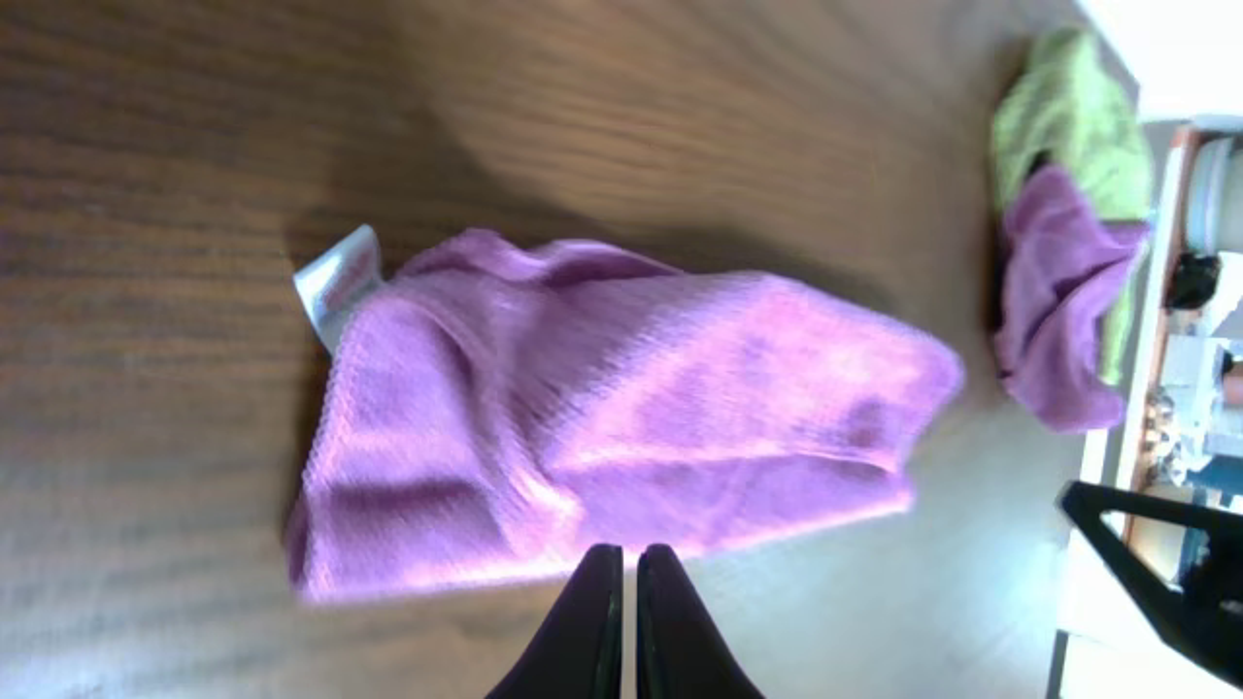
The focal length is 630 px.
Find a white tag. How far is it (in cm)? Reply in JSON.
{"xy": [338, 280], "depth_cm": 14.4}
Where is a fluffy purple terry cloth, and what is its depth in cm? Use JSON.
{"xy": [589, 397], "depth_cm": 15.0}
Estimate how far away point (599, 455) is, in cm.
20.8
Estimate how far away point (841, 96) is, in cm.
29.1
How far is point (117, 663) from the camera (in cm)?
13.2
